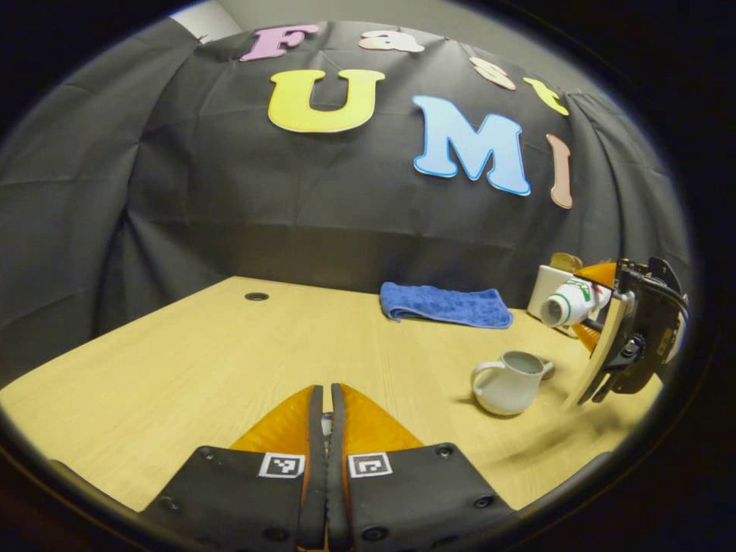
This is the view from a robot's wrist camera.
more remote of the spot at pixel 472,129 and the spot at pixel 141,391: the spot at pixel 472,129
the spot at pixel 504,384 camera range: 0.228 m
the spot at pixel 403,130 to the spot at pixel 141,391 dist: 0.840 m
